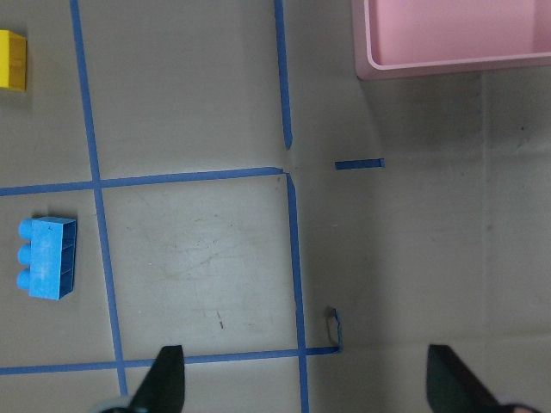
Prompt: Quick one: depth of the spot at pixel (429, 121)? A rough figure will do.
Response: 48cm

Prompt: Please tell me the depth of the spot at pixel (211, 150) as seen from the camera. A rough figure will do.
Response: 49cm

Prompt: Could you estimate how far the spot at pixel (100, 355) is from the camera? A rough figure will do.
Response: 53cm

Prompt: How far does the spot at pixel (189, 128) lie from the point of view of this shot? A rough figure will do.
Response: 49cm

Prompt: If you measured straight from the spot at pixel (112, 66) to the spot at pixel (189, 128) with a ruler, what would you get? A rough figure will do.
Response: 12cm

